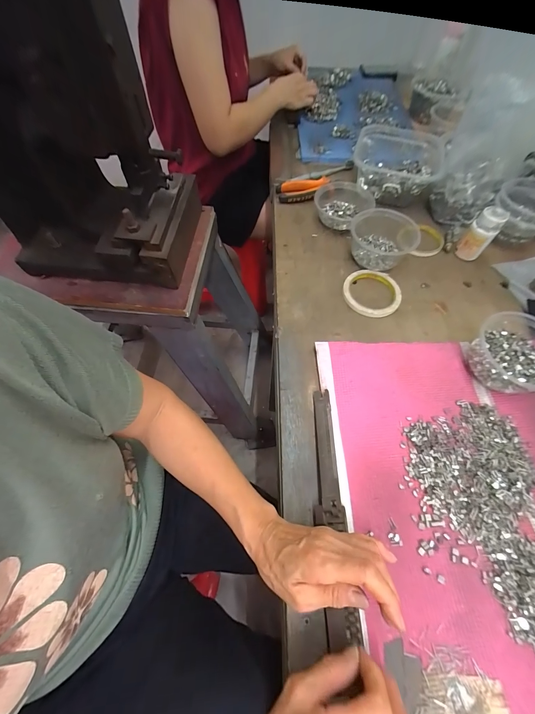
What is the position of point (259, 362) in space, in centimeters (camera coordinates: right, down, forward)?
(-3.8, 2.6, 129.3)

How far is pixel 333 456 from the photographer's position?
1.136 feet

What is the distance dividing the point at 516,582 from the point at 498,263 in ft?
1.64

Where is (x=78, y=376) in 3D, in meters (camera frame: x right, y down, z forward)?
(-0.157, 0.016, 0.235)

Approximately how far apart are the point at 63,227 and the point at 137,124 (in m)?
0.22

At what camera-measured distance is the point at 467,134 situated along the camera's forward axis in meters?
0.49

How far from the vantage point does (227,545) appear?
1.629ft

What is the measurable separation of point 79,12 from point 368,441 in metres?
0.60

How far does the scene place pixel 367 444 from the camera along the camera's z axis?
363 mm

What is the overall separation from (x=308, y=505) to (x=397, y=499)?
0.10m

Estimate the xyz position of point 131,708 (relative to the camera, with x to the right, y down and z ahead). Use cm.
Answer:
(-17.1, 44.2, 35.5)

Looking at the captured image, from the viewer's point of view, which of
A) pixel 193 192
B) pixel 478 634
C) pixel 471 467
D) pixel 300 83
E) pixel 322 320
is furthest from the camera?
pixel 300 83

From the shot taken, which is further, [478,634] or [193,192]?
[193,192]

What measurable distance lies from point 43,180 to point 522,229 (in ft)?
2.72

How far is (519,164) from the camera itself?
1.717ft

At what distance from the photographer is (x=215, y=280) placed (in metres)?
0.77

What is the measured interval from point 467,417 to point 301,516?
0.26 meters

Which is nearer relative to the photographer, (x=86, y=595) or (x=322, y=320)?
(x=86, y=595)

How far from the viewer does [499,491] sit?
335 millimetres

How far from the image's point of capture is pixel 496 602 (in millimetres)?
289

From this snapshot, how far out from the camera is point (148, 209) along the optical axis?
0.49m

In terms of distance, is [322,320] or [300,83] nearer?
[322,320]

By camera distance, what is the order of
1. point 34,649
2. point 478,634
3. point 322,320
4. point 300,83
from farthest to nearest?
point 300,83 → point 322,320 → point 478,634 → point 34,649
